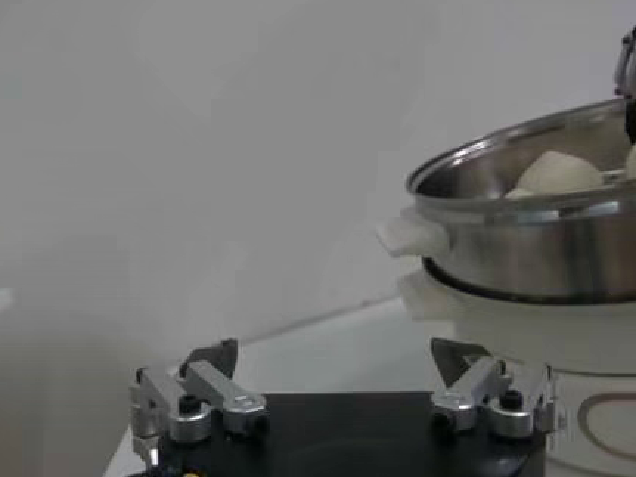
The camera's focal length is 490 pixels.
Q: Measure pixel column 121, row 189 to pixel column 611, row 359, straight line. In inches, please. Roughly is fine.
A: 23 in
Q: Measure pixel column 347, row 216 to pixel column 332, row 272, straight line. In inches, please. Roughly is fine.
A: 3 in
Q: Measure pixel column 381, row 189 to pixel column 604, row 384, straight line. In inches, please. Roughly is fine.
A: 17 in
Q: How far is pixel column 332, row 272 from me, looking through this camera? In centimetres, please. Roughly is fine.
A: 72 cm
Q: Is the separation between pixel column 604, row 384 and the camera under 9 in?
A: nope
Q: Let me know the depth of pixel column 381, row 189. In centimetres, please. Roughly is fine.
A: 69 cm
